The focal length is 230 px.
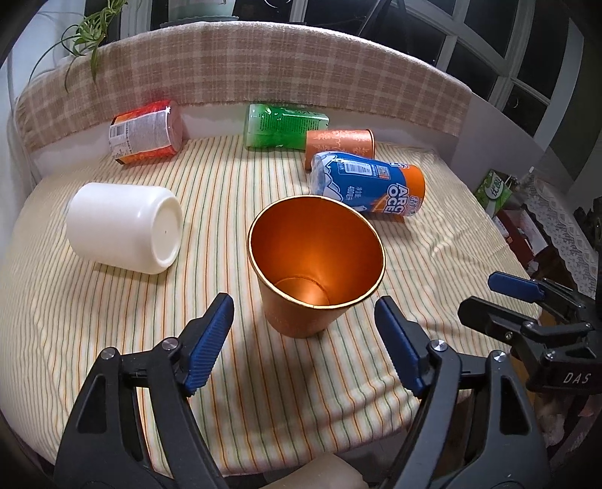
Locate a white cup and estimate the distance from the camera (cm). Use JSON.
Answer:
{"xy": [126, 233], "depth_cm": 13.8}

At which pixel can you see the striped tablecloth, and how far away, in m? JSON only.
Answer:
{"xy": [226, 181], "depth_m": 0.276}

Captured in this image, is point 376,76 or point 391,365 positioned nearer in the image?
point 391,365

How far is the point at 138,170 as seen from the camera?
266 mm

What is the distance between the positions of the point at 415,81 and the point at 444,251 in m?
0.30

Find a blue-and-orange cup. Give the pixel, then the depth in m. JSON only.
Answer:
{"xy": [371, 184], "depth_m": 0.222}

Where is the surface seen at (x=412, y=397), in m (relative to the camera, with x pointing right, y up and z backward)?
(0.086, -0.122, -0.133)

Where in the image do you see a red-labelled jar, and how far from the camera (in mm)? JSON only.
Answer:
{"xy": [145, 132], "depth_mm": 227}

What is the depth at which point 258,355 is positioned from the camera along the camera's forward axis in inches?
6.03

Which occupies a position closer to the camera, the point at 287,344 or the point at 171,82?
the point at 287,344

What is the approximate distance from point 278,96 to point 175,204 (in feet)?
0.78

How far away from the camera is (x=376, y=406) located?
0.13m

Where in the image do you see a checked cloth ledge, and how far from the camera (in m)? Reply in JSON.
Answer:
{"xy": [263, 75], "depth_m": 0.269}

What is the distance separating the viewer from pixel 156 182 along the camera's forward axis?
0.838 ft

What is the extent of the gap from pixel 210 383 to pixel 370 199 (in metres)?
0.22

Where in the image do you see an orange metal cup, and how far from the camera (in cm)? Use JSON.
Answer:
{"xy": [314, 263], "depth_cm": 17.4}

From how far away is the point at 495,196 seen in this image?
546mm

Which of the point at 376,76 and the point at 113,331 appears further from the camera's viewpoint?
the point at 376,76

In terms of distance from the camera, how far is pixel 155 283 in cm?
17.6

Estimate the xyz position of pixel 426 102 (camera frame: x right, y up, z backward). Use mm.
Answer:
(242, 265, -342)

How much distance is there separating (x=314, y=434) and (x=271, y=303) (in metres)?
0.10

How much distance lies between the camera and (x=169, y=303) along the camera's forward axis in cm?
16.8

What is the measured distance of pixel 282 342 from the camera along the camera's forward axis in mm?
163
